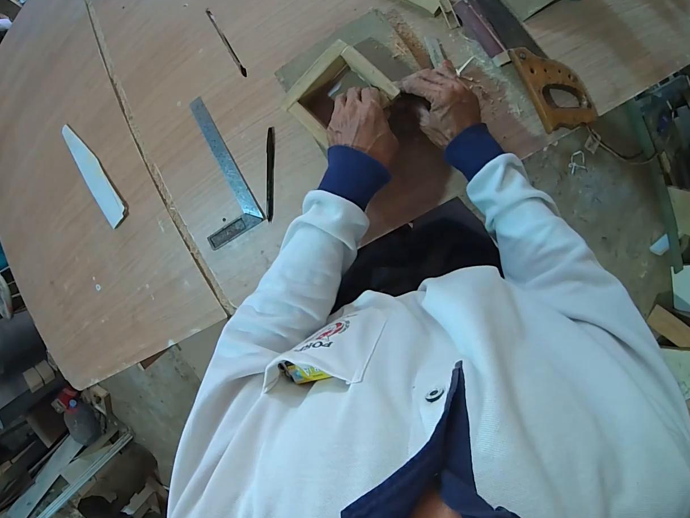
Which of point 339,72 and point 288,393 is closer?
point 288,393

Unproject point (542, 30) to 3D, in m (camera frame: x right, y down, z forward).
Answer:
(0.324, -0.361, 0.406)

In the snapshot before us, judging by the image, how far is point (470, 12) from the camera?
0.40 m

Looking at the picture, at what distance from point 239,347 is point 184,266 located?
361mm

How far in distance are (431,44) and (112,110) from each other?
25.02 inches

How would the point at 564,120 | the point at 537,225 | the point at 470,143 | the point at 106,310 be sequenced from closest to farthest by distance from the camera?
the point at 537,225 < the point at 470,143 < the point at 564,120 < the point at 106,310

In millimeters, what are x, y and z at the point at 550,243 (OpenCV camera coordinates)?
(219, -14, 326)

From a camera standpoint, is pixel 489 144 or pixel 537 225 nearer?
pixel 537 225

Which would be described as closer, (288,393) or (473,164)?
(288,393)

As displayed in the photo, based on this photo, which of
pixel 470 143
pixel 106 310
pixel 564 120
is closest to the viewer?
pixel 470 143

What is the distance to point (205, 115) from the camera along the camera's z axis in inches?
21.14

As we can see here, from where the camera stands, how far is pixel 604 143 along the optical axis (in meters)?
1.08

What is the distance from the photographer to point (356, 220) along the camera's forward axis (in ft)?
1.20

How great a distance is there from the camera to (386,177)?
0.38m

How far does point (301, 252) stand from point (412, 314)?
0.13 m

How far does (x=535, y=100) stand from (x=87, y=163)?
0.87m

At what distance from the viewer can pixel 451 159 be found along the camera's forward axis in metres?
0.40

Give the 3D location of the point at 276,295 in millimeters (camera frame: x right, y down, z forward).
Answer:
(-70, 37, 350)

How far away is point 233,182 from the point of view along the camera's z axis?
55.8 cm

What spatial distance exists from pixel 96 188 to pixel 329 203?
1.944ft

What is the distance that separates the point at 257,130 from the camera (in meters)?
0.53

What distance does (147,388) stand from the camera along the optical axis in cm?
176.2

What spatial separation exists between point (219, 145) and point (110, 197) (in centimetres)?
28.9
